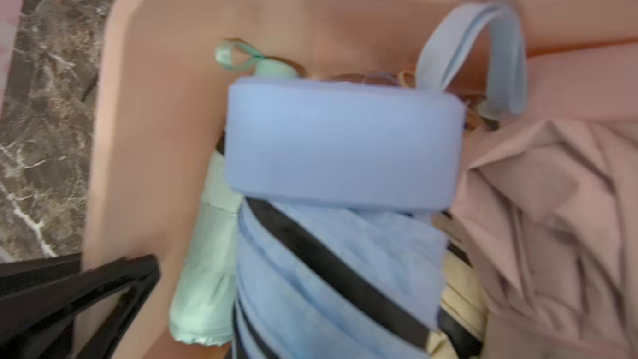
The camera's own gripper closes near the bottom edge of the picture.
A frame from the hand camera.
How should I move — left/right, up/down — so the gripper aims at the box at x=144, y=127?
78 mm to the left, 36 mm up
